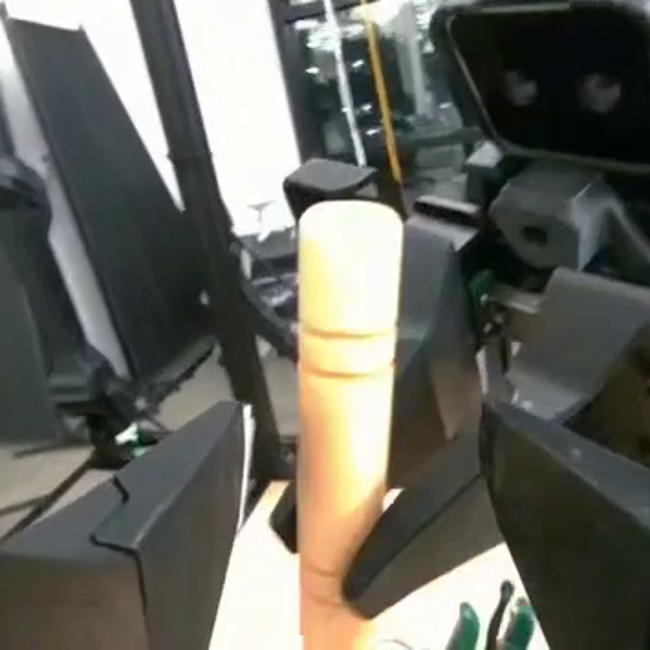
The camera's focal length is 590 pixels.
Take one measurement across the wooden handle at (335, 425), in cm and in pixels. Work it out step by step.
True size ≈ 1.6 cm
Endpoints: (303, 425), (389, 426)
Size in the image = √((389 − 303)² + (426 − 425)²) = 86 px
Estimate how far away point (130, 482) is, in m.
0.072
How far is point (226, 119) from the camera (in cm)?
330.0
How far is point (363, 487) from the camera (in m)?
0.110
